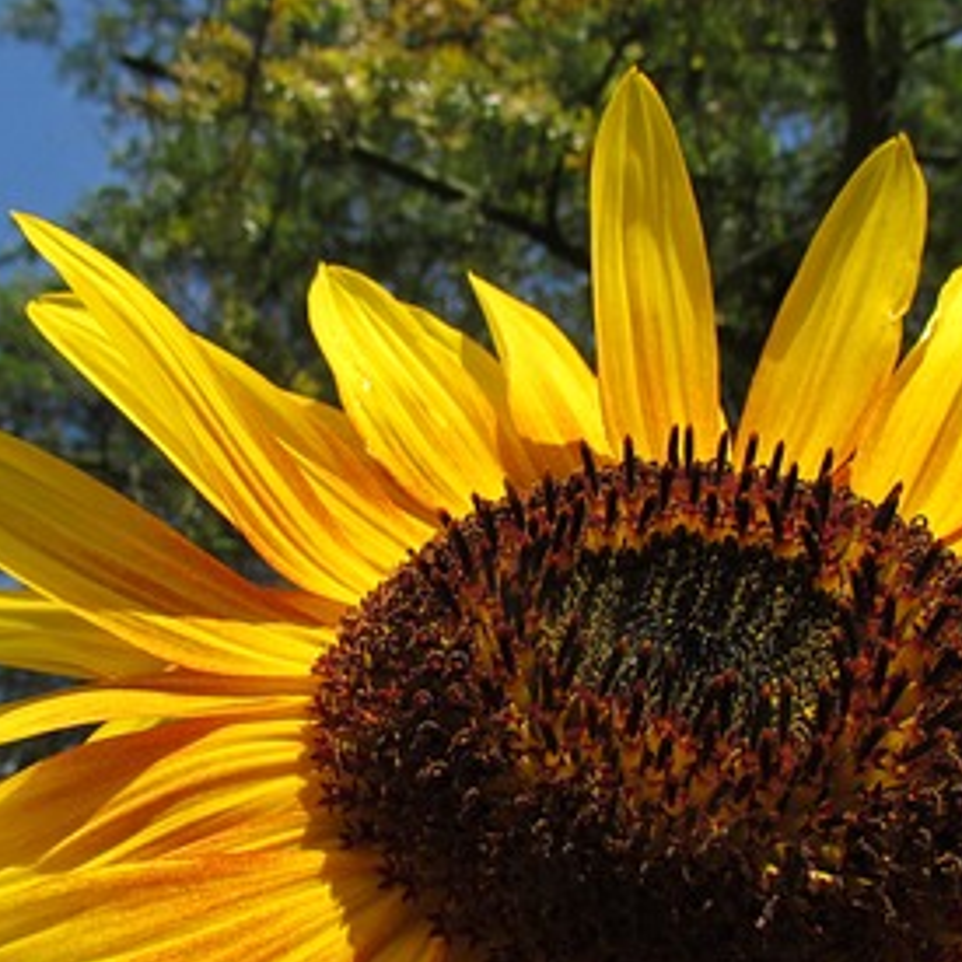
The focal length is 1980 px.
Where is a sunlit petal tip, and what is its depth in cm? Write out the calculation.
Pixel: (652, 278)
Edge pixels: (631, 75), (666, 442)
Size in pixels = sqrt((666 - 631)^2 + (442 - 75)^2) = 369 px
Physical size ≈ 4.8 cm
Depth = focal length * physical size / size in pixels = 1980 * 4.8 / 369 = 25.8 cm
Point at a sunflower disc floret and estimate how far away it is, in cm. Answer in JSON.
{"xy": [701, 739], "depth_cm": 20.1}
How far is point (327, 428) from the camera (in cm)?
25.4
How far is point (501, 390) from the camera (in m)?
0.27
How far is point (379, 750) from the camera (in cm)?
20.8
